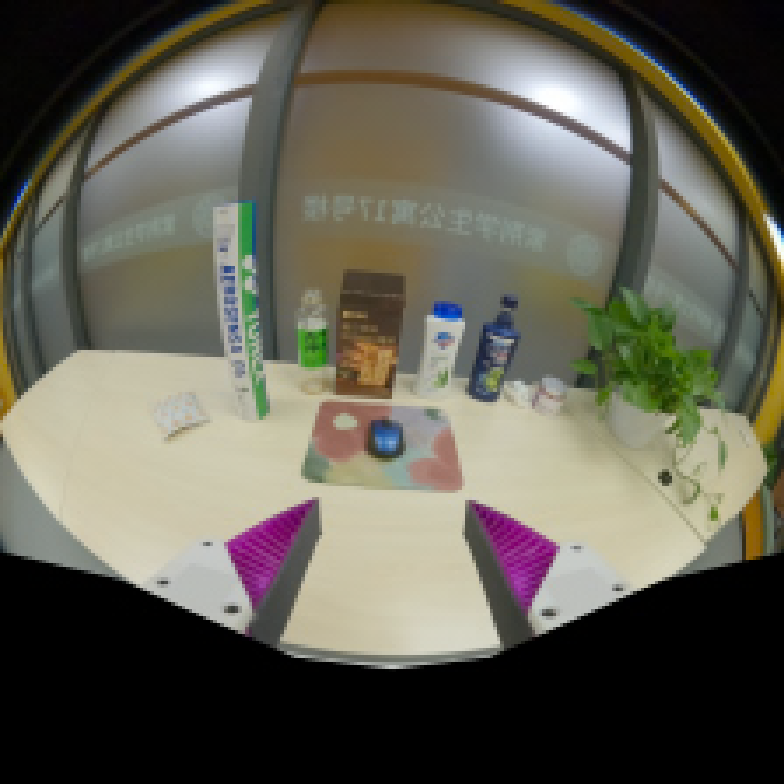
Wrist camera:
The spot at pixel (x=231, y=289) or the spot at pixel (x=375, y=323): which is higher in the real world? The spot at pixel (x=231, y=289).
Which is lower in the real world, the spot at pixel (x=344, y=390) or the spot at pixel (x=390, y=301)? The spot at pixel (x=344, y=390).
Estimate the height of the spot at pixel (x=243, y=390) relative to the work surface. 0.070 m.
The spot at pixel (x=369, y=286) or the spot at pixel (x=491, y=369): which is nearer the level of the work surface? The spot at pixel (x=491, y=369).
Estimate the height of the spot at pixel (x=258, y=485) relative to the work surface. 0.000 m.
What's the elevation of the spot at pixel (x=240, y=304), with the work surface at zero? 0.227 m.
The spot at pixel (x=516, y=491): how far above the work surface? 0.000 m.
